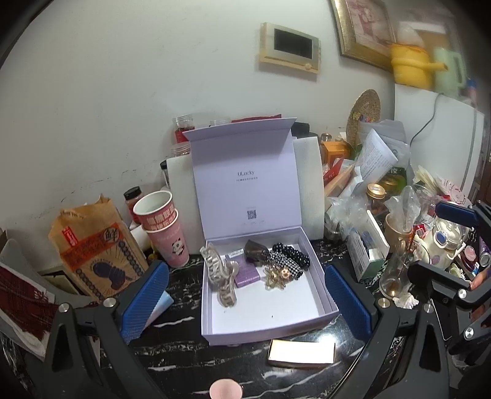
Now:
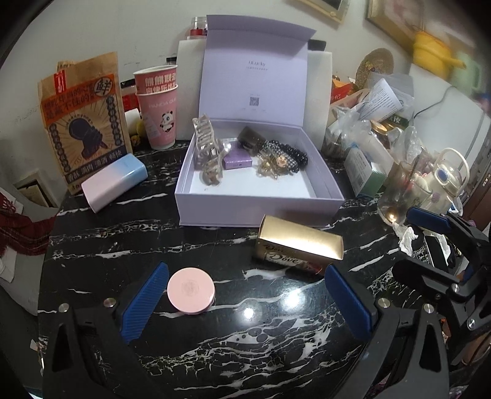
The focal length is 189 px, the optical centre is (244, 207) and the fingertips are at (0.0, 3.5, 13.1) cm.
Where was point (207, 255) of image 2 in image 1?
[234, 366]
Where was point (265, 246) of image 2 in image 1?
[275, 361]
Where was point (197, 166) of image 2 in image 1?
[214, 288]
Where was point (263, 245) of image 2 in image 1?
[273, 361]
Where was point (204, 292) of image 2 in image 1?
[236, 395]
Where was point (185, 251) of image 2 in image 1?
[217, 364]
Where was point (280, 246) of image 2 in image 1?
[285, 362]
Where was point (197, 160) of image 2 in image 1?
[212, 285]
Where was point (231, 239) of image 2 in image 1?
[251, 352]
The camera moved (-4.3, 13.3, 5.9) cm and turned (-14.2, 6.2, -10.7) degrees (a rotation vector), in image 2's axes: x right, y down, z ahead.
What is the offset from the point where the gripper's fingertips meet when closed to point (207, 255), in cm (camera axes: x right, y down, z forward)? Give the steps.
Same point in image 1: (234, 366)
Lens distortion: too large to triangulate
Depth ≈ 22.7 cm
Right of the camera ≈ -4.6 cm
Down from the camera ≈ 6.0 cm
Offset = (right, down, depth) − fingertips = (-4.6, 6.0, 22.7) − (0.0, 3.5, 13.1) = (-4.6, 2.5, 9.6) cm
Would the fingertips close on that exact spot? no
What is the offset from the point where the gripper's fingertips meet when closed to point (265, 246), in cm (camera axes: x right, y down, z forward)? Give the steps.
Same point in image 1: (275, 361)
Lens distortion: too large to triangulate
Depth ≈ 20.5 cm
Right of the camera = (x − centre x) × depth / focal length = (265 − 244) × 20.5 / 189 = 2.3 cm
Down from the camera = (y − centre y) × depth / focal length = (246 − 207) × 20.5 / 189 = 4.2 cm
Offset = (right, down, depth) − fingertips = (2.3, 4.2, 20.5) − (0.0, 3.5, 13.1) = (2.3, 0.7, 7.4) cm
Would the fingertips close on that exact spot? no
